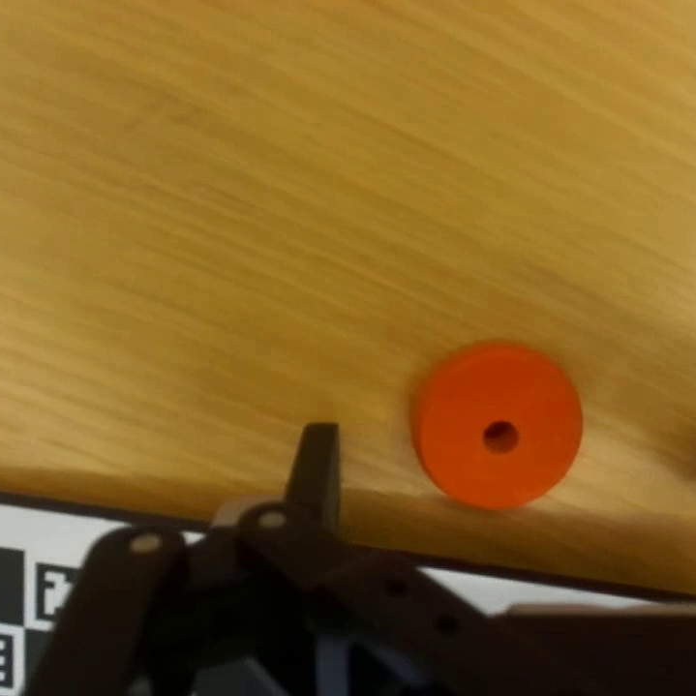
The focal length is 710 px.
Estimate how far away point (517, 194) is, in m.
0.143
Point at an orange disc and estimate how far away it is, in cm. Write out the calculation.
Location: (496, 408)
Opposite edges: (437, 485), (556, 366)
Span in pixels = sqrt((556 - 437)**2 + (485 - 366)**2) = 168 px
Actual span ~ 3.5 cm
Depth = focal length * actual span / span in pixels = 710 * 3.5 / 168 = 14.8 cm
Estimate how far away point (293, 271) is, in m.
0.146
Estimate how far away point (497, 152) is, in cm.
14.1
